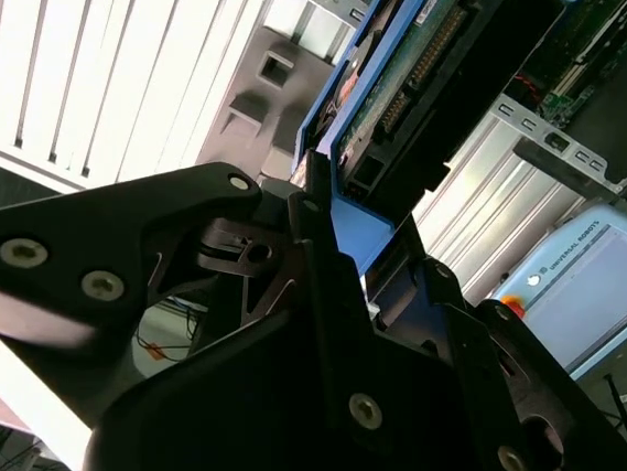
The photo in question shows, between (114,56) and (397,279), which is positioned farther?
(114,56)

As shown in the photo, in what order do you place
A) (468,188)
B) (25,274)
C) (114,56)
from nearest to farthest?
(25,274) < (114,56) < (468,188)

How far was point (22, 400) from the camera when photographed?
68 mm

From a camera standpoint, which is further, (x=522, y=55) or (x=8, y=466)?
(x=8, y=466)

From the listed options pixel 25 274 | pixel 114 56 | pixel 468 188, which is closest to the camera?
pixel 25 274

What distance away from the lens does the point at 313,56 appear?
451 mm

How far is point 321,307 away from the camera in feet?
0.268

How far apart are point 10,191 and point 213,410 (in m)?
1.721

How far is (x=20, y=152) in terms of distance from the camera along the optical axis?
0.525 m

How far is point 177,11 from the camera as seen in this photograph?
1.439ft

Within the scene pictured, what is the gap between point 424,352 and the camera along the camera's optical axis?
0.092m

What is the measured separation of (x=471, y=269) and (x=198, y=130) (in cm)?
39.8

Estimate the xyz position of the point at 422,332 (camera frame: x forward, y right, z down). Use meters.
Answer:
(0.108, 0.027, 0.024)

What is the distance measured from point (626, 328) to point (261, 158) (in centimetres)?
56.5

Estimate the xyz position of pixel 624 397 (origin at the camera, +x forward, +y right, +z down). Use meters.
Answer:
(1.937, 1.412, 0.736)

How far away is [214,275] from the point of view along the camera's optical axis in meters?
0.106

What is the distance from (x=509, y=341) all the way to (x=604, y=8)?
1.279 ft

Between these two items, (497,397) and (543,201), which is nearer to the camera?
(497,397)

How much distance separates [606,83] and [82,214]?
0.523m

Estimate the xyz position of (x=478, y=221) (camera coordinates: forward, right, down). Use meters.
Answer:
(0.554, 0.212, -0.018)

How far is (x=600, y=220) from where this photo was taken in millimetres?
501

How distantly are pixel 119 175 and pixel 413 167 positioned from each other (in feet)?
1.608

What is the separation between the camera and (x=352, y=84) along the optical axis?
183 millimetres
